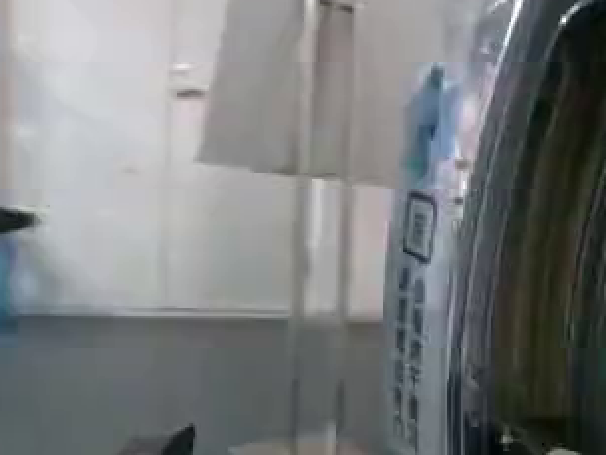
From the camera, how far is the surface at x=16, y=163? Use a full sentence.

Seen from the camera, the surface at x=16, y=163 lies at a depth of 9.5 ft.

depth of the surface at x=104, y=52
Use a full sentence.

The surface at x=104, y=52 lies at roughly 9.7 ft from the camera.

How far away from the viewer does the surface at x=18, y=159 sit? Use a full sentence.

The distance from the camera to the surface at x=18, y=159 is 9.5 ft.

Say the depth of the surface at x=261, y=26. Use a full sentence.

Looking through the camera, the surface at x=261, y=26 is about 4.2 ft away.

